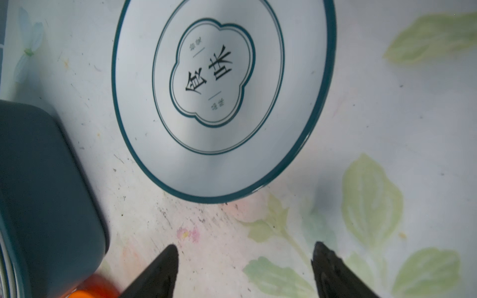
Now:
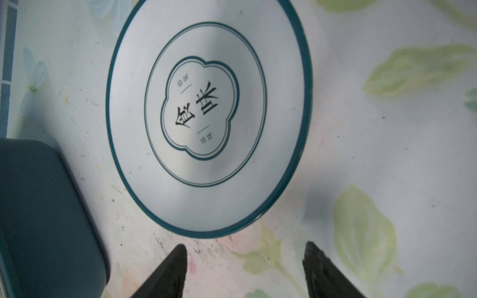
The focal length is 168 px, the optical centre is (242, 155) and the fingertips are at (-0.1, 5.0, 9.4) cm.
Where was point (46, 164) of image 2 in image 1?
[44, 130]
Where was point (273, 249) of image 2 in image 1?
[279, 217]
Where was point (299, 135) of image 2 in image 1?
[317, 98]
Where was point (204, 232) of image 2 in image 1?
[210, 198]
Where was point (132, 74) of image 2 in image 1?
[141, 36]
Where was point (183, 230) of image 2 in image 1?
[189, 195]
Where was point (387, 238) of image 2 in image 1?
[394, 205]
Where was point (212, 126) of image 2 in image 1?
[224, 92]
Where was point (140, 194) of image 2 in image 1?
[145, 160]
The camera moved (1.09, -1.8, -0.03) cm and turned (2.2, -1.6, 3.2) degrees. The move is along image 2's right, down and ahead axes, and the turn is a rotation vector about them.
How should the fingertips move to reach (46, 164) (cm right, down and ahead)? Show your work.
Same point in image 1: (44, 130)
Lens distortion: small, but non-square pixels can throw off triangulation
Depth by eye ≈ 20.7 cm
Right of the camera = (x - centre x) * depth / focal length = (46 - 242) * 20.7 / 168 = -24.1 cm
Down from the camera = (y - centre y) * depth / focal length = (164 - 155) * 20.7 / 168 = 1.1 cm
Offset = (right, down, depth) - fingertips = (-24.1, 1.1, 20.7) - (-0.1, 5.0, 9.4) = (-24.0, -3.9, 11.3) cm
Is that point where the fingertips would close? no
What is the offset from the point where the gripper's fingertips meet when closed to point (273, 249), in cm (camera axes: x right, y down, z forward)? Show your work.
Same point in image 1: (279, 217)
Lens distortion: small
Without the rotation = (279, 217) rotated by (-2.2, 1.6, -3.2) degrees = (288, 223)
Shift in y = 223 - 249 = -26 px
Pixels from centre = 223 - 155 = 68 px
Depth = (focal length * move down - pixels from centre * move ahead) / shift = (168 * (-1.8) - 68 * (-0.03)) / (-26) = (-302.4 - (-2.04)) / (-26) = -300.36 / (-26) = 11.6 cm
Right of the camera ≈ 2.1 cm
Down from the camera ≈ 6.1 cm
Offset = (right, down, depth) - fingertips = (2.1, 6.1, 11.6) - (-0.1, 5.0, 9.4) = (2.2, 1.1, 2.2) cm
Is that point where the fingertips would close? maybe
